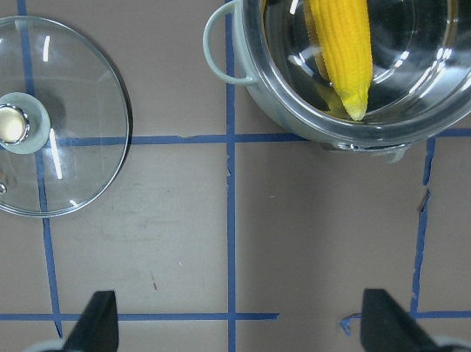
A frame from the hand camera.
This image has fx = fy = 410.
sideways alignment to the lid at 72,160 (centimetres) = left 18.8
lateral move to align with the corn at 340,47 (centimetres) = right 10.5
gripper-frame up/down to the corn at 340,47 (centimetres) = up 13.4
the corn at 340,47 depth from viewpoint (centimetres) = 37.9
